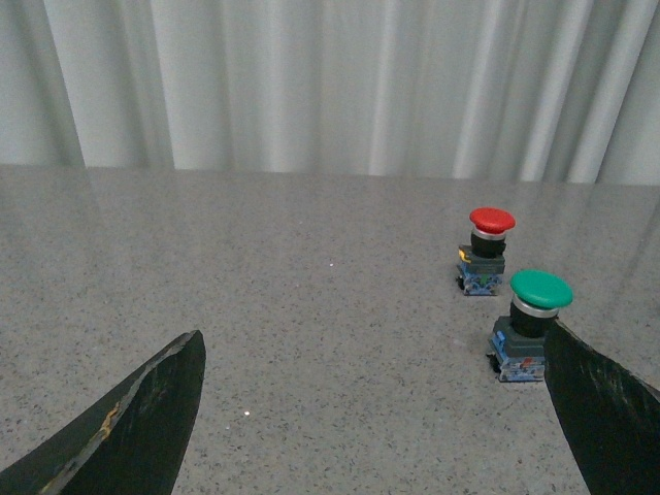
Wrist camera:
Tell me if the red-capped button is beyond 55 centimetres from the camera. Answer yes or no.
no

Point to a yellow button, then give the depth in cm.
This image doesn't seem to have a yellow button in it.

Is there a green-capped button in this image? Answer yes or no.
yes

